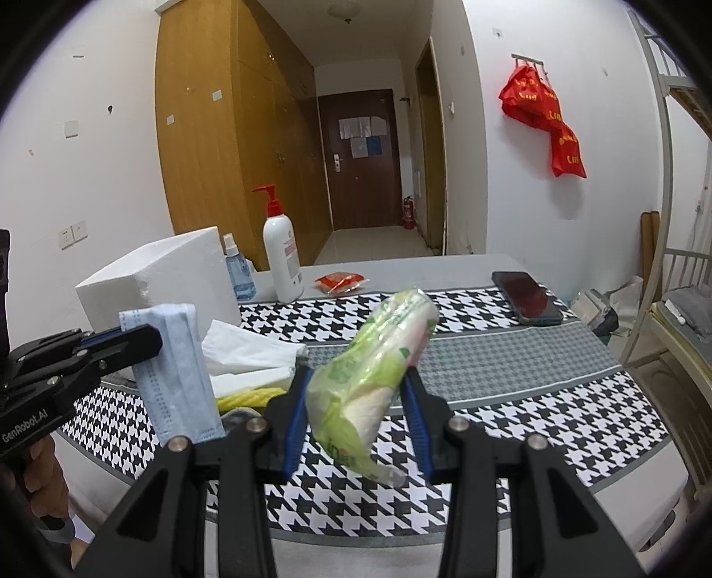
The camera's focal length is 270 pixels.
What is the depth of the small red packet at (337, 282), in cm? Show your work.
True span ≈ 8.2 cm
Opposite edges: (318, 287), (364, 277)
Span in the image = √((364 - 318)² + (287 - 277)²) = 47 px
Distance = focal length · true span / span in the image = 270 · 8.2 / 47 = 47.1 cm
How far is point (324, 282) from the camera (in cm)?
47.6
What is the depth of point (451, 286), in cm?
44.7
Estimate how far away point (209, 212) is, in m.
1.384
